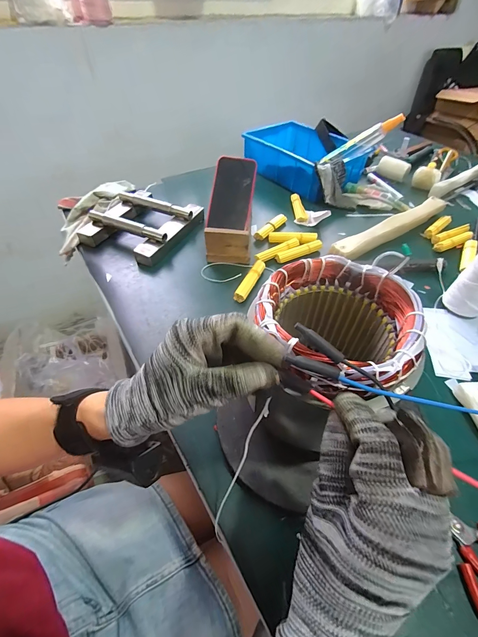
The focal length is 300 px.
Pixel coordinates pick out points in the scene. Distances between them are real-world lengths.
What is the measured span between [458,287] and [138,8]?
1162mm

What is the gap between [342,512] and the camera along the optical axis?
0.161 metres

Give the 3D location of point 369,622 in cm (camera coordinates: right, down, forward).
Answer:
(6.3, 14.6, 14.1)

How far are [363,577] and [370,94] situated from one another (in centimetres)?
185.0

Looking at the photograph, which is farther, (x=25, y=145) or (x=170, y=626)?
(x=25, y=145)

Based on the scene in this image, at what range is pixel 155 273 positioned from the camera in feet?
1.803

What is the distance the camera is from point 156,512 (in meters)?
0.460

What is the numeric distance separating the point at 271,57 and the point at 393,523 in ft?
5.057

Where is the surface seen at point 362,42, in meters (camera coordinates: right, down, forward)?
(0.526, -1.171, 1.254)

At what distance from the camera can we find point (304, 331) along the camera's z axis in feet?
0.669

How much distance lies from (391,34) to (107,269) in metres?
1.590

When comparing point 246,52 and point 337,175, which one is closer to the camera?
point 337,175

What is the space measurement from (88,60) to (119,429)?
1.105m

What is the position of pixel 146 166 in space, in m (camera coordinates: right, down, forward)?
(-0.361, -0.593, 1.152)

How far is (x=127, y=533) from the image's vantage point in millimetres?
428

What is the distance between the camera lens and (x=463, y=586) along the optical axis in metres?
0.266

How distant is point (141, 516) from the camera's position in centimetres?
45.1

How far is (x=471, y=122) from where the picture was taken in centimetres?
133.0

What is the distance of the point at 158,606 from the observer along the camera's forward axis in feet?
1.207

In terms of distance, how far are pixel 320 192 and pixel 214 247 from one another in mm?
326

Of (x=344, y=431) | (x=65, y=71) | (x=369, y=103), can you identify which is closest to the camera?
(x=344, y=431)

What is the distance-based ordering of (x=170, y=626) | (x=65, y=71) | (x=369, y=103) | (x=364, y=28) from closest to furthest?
(x=170, y=626)
(x=65, y=71)
(x=364, y=28)
(x=369, y=103)

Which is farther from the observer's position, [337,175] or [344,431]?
[337,175]
